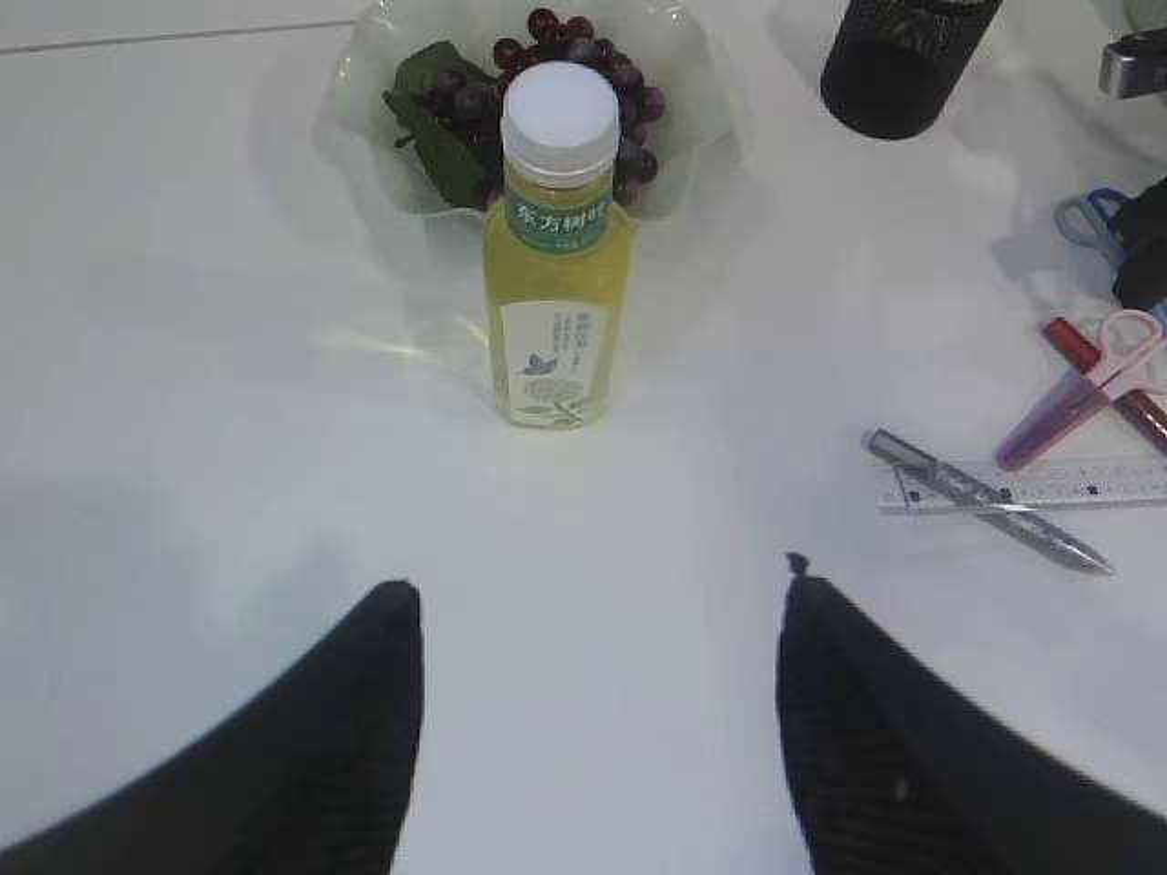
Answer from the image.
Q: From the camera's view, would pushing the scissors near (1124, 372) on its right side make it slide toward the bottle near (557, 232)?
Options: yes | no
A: yes
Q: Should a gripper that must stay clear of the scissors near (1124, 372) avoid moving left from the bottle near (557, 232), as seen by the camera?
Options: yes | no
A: no
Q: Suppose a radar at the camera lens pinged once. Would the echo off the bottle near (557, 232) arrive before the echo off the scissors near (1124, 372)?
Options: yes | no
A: yes
